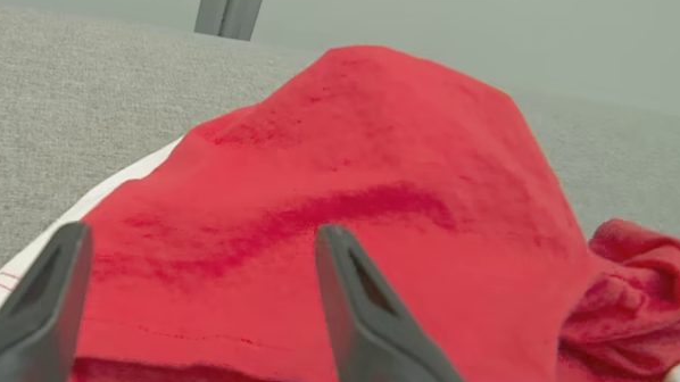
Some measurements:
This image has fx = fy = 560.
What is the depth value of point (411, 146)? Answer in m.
About 0.188 meters.
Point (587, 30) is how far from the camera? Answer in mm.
About 893 millimeters.
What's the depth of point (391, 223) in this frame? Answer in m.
About 0.181 meters.
